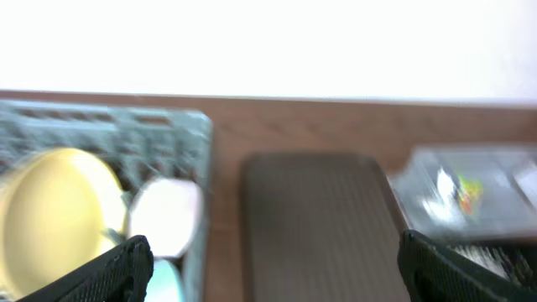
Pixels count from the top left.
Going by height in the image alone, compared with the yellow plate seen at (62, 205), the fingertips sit lower.
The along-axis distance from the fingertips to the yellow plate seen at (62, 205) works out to 207 mm.
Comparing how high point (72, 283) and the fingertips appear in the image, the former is lower.
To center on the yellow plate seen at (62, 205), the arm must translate left.
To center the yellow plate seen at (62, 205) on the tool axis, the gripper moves 266 mm left and 142 mm down.
